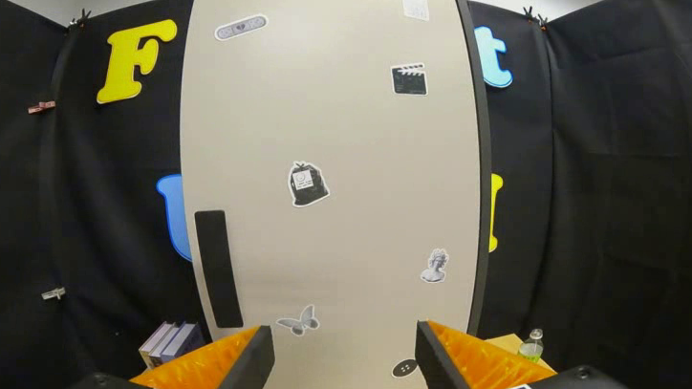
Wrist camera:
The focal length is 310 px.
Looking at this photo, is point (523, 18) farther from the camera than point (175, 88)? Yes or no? Yes.
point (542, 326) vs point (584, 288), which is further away point (542, 326)
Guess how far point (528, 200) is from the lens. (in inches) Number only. 38.7
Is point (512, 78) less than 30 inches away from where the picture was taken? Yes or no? No.
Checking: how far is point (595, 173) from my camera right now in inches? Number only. 32.2
